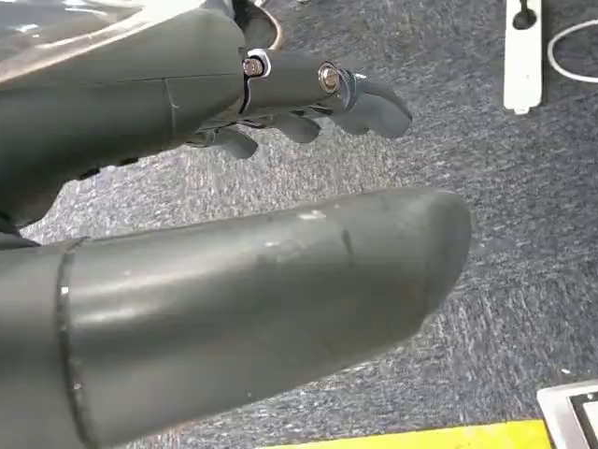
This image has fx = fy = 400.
Find the real distance, not the image one, between the surface at (412, 36) and the surface at (440, 24). [centimeters]
Answer:
5.0 cm
Looking at this photo, what's the depth of the surface at (510, 383) (centimeters)?
Answer:
49.2 cm
am i right that the surface at (440, 24) is further from camera than the surface at (156, 164)
Answer:
No
What distance separates the surface at (298, 413) from the camera (centimeters)?
Answer:
57.6 cm
Report the depth value at the surface at (462, 46). [centimeters]
Answer:
68.5 cm
Can you tell how much farther the camera is from the surface at (412, 36) than from the surface at (579, 43) (centimeters)?
Answer:
12.1 cm
What's the straight distance from the surface at (462, 46) over to the surface at (510, 383) (centimeters)?
Answer:
53.8 cm
